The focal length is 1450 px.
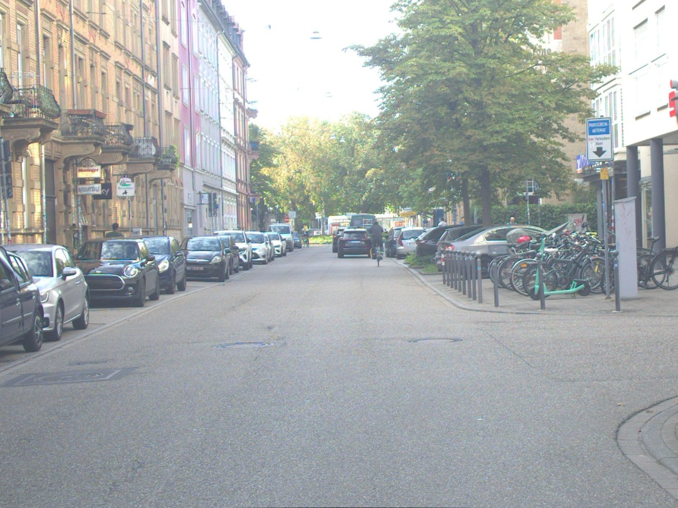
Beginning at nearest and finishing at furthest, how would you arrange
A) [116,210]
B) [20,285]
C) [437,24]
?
1. [20,285]
2. [437,24]
3. [116,210]

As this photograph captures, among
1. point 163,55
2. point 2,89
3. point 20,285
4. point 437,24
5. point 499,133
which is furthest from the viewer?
point 163,55

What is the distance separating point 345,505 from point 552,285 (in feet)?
61.7

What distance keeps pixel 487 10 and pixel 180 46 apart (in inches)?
1191

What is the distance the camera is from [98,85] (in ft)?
165

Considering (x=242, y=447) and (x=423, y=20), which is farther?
(x=423, y=20)

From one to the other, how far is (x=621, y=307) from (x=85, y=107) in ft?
90.0

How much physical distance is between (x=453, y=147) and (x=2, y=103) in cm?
1687

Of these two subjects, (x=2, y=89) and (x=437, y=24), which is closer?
(x=2, y=89)

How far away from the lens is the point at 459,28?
142 feet

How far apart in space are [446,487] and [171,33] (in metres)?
62.6

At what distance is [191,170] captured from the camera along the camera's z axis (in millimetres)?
76148

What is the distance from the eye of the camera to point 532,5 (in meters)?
44.9

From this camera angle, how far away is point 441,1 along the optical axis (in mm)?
44506

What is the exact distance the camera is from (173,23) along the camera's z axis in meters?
69.4

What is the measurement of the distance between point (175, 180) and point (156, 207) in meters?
5.89

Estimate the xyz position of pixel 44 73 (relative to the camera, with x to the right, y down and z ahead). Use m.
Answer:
(-8.41, -5.15, 41.54)

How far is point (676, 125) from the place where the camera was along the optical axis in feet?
110

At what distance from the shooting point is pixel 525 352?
651 inches

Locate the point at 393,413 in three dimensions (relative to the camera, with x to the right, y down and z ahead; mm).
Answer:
(434, 1277, 11676)

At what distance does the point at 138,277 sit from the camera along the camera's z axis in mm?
29948

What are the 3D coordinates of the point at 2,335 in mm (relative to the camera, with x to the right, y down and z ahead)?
(-3866, 938, 16718)

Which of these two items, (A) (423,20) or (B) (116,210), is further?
(B) (116,210)
